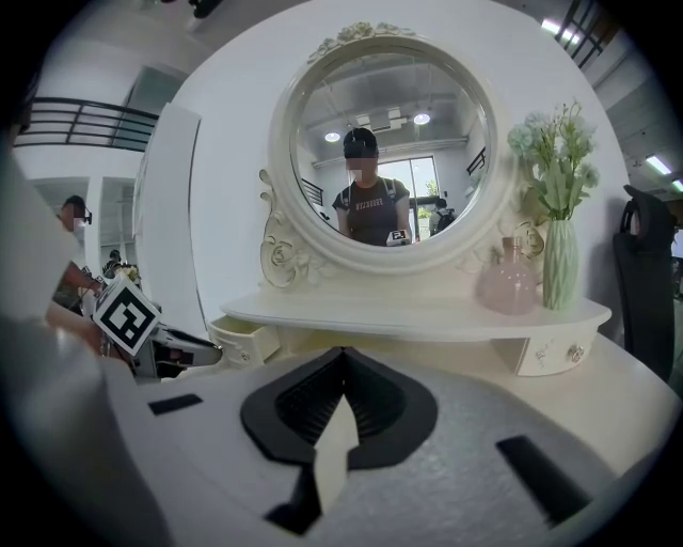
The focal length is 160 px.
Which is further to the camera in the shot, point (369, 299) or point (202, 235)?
point (202, 235)

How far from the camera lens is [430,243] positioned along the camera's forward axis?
25.8 centimetres

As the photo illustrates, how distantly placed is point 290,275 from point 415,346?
313 millimetres

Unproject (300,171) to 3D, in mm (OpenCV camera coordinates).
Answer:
(-108, -239, 354)

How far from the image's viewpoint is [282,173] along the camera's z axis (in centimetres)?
33.5

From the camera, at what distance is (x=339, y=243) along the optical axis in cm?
30.5

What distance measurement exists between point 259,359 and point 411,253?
30.4cm

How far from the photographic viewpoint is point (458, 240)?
9.32 inches

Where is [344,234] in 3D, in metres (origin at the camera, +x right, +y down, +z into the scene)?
(0.000, -0.067, 0.311)

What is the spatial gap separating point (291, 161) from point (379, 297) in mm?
380

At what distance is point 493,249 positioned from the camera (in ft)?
0.714

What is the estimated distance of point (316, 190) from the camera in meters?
0.348

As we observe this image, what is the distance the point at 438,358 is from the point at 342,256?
0.257 meters

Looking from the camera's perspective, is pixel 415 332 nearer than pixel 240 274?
Yes

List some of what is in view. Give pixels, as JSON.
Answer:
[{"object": "matching cream drawer", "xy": [555, 349]}, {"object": "pink glass bottle", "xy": [510, 280]}]

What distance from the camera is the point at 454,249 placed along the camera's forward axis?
240 mm

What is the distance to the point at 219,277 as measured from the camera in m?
0.577

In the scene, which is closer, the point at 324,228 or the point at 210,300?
the point at 324,228
